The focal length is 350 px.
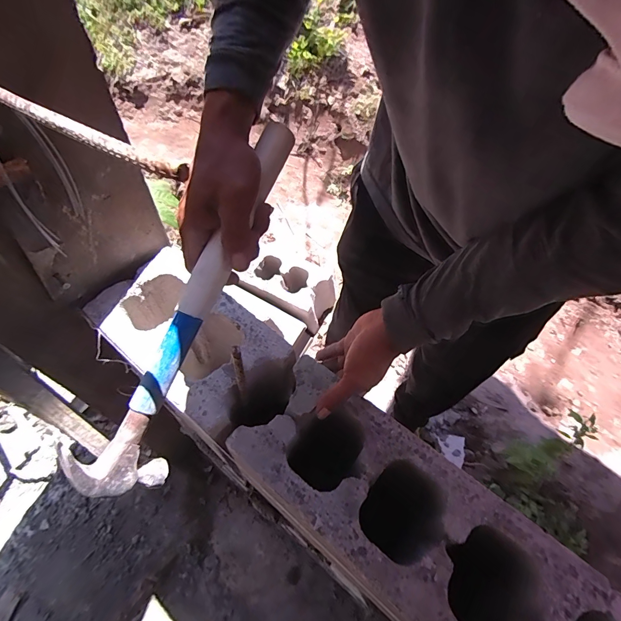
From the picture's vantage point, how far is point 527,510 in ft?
3.301

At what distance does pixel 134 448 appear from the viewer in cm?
30.9

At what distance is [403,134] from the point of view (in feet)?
1.075

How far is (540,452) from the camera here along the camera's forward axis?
1003 millimetres

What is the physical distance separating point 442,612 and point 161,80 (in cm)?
257.2

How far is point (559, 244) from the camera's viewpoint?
0.929 feet

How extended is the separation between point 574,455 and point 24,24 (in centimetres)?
149.9

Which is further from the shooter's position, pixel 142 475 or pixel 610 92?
pixel 142 475

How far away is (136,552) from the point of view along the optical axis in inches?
40.81

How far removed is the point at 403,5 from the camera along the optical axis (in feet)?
0.755

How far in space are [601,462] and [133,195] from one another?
1451mm

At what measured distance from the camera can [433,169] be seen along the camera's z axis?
1.042 feet

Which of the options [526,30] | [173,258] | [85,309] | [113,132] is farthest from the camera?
[173,258]

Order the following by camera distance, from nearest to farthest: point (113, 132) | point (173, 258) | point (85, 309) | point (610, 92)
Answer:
1. point (610, 92)
2. point (113, 132)
3. point (85, 309)
4. point (173, 258)

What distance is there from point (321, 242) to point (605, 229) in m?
1.399

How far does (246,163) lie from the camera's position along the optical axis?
31.7 centimetres

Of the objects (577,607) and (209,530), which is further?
(209,530)

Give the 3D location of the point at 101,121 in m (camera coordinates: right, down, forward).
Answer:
(-0.233, -0.211, 0.393)

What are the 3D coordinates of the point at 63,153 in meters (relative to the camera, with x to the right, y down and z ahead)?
(-0.262, -0.166, 0.372)

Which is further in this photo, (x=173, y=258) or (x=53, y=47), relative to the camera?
(x=173, y=258)

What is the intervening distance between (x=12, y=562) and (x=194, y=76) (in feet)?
7.627

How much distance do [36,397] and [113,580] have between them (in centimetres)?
65.8

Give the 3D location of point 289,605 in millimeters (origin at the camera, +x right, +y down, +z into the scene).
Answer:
(-63, 875, 1041)
